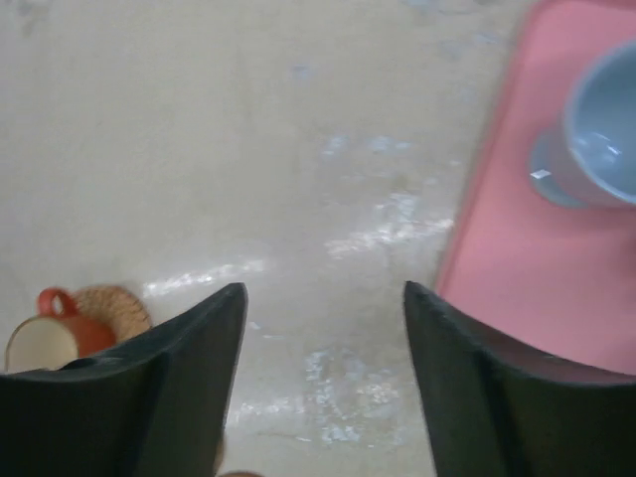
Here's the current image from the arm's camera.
**Question:** If the pink tray at (538, 268) were pushed directly toward the centre of the photo, which way would it move in the image, left or right? Format: JSON
**Answer:** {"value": "left"}

**Question:** Is the strip of image to the left of the grey cup at (588, 128) wider than the strip to its right? Format: JSON
**Answer:** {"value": "yes"}

